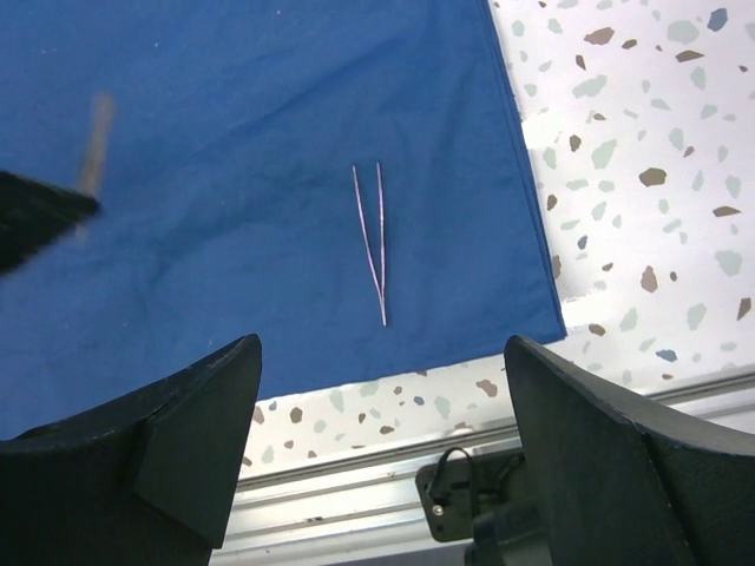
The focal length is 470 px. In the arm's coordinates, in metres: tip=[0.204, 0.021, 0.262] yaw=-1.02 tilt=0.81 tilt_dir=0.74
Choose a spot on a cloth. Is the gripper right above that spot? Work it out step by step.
Cloth: at (224, 238)
Going straight down, the gripper lands at: (443, 287)
Gap right in the image ≈ -0.196 m
Gap up in the image ≈ 0.042 m
Image right, in the arm's axes = (cos(yaw), sin(yaw)) = (cos(-1.02), sin(-1.02)) = (0.523, -0.852)
Image up, in the arm's axes = (-sin(yaw), cos(yaw)) = (0.852, 0.523)
Move = gap right * image right + gap up * image up = -0.196 * (0.523, -0.852) + 0.042 * (0.852, 0.523) = (-0.067, 0.189) m
Goal = tip + move = (0.204, 0.021) + (-0.067, 0.189) = (0.137, 0.210) m
Length of the move = sqrt((-0.067)^2 + 0.189^2) = 0.201 m
Lined up (within 0.02 m)? 0.201 >= 0.02, so no
